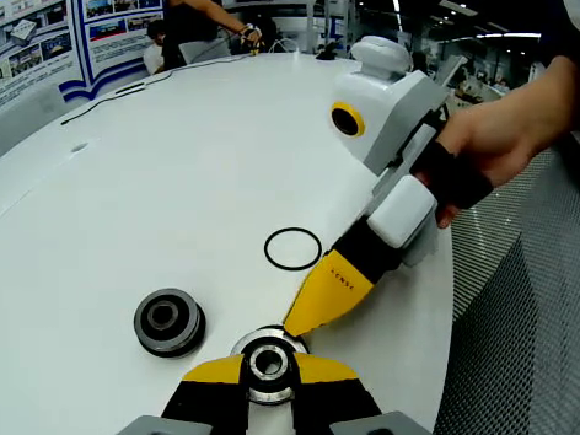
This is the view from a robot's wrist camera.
What distance separates the surface at (274, 333) from the camera in millimeters?
approx. 128 mm
what depth is the surface at (195, 193) at
Give it in millimeters.
approx. 251 mm
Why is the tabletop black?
The tabletop is actually white, not black.
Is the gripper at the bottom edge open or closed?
Closed around a metal part
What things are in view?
Round metal parts, black ring, white table, grippers, posters, people
